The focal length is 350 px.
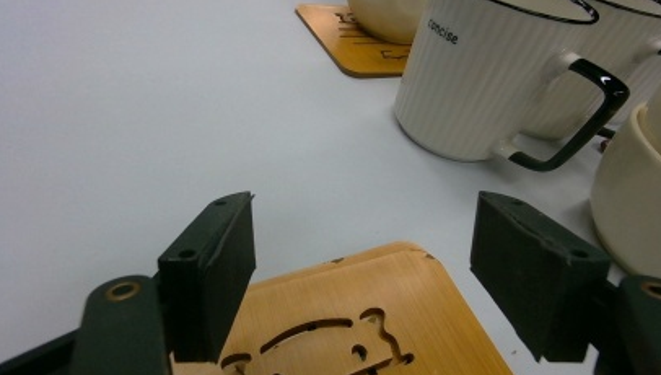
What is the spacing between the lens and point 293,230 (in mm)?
173

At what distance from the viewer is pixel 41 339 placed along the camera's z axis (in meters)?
0.123

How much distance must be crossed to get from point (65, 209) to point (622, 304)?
0.197 metres

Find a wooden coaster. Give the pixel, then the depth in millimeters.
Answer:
[373, 328], 136 millimeters

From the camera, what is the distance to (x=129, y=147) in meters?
0.192

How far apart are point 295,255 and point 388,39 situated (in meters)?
0.251

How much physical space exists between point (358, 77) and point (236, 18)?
133mm

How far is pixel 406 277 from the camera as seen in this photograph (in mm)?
153

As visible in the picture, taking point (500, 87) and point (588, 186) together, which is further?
point (588, 186)

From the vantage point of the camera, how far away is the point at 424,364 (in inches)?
5.05

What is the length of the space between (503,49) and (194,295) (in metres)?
0.182

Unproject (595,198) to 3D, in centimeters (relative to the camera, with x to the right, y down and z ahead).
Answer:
(14.9, 0.6, 19.6)

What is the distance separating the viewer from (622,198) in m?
0.173

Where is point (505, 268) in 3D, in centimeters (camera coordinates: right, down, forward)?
(4.3, 2.0, 8.6)

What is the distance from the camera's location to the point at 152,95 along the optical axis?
8.92 inches

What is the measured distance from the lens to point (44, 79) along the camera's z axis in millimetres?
219

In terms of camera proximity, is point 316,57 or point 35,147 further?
point 316,57
